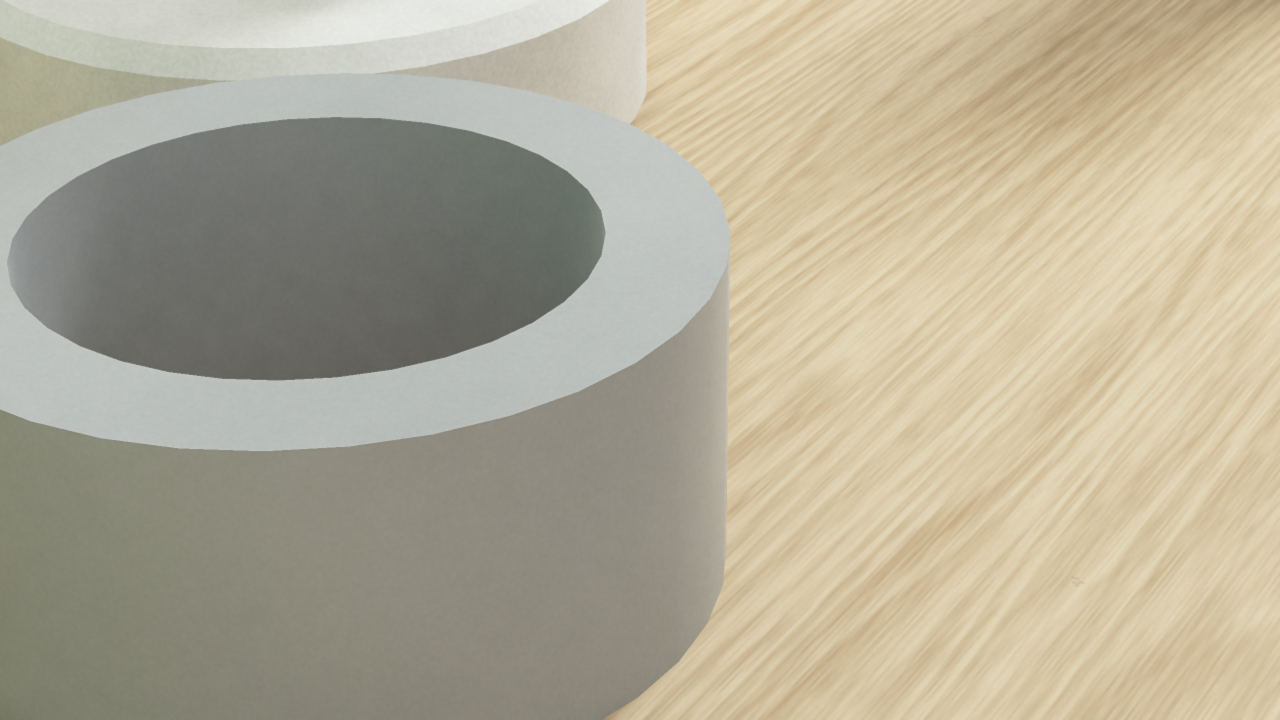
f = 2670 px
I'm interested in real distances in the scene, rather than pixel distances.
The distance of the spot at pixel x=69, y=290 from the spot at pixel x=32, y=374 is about 5.3cm.
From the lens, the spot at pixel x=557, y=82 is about 45.5cm away.
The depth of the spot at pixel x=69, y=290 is 36.2cm.
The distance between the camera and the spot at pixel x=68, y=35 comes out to 44.1cm.
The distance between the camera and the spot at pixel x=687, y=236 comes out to 34.2cm.
